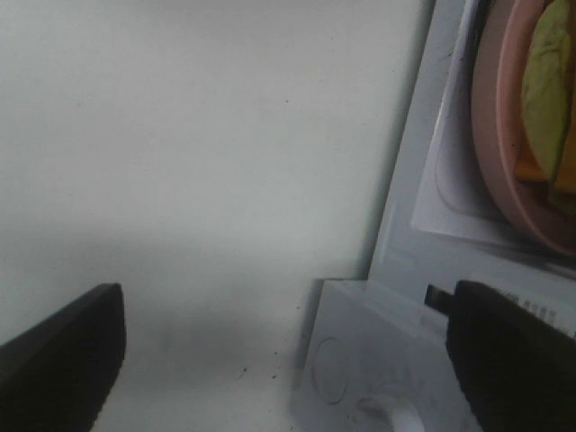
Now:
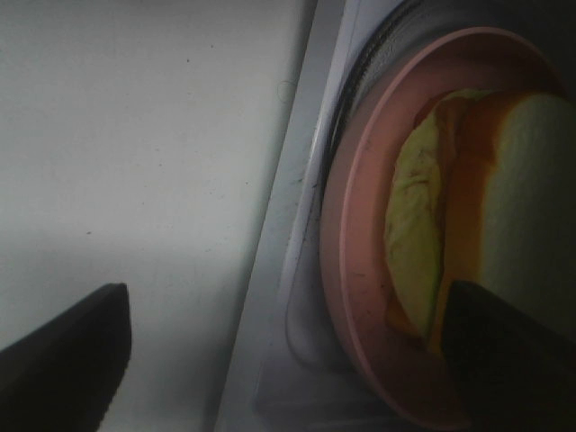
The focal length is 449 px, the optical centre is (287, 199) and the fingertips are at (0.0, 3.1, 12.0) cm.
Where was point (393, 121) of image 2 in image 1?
[528, 1]
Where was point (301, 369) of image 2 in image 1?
[444, 206]
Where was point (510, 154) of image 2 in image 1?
out of view
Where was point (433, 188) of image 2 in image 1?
[563, 55]
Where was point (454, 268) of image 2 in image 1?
out of view
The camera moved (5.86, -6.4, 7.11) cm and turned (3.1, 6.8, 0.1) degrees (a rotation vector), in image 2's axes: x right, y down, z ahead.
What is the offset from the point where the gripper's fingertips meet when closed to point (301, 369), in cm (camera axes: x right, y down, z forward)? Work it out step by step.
Same point in image 1: (444, 206)
Lens distortion: small
Without the rotation = (444, 206) rotated by (-3.1, -6.8, -0.1) degrees = (387, 230)
Parallax in y = 230 - 369 = -139 px
Pixels from centre = 230 - 199 = 31 px
Depth = (focal length × move down - pixels from centre × move ahead) / parallax = (449 × (-6.4) - 31 × 7.11) / (-139) = (-2873.6 - 220.41) / (-139) = -3094.01 / (-139) = 22.3 cm
Right of the camera = (x - centre x) × depth / focal length = (301 - 287) × 22.3 / 449 = 0.7 cm
Down from the camera = (y - centre y) × depth / focal length = (369 - 199) × 22.3 / 449 = 8.4 cm
From the fingertips = (right, down, depth) - fingertips = (0.7, 8.4, 22.3) - (0.0, 3.1, 12.0) = (0.7, 5.3, 10.3) cm
Would the fingertips close on that exact spot? no
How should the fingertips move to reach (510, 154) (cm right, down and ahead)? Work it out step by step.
Same point in image 1: out of view, so can't triangulate
Depth by eye ≈ 20.5 cm
Right of the camera = (x - centre x) × depth / focal length = (510 - 287) × 20.5 / 449 = 10.2 cm
Down from the camera = (y - centre y) × depth / focal length = (154 - 199) × 20.5 / 449 = -2.1 cm
From the fingertips = (right, down, depth) - fingertips = (10.2, -2.1, 20.5) - (0.0, 3.1, 12.0) = (10.2, -5.2, 8.5) cm
Would the fingertips close on that exact spot? no
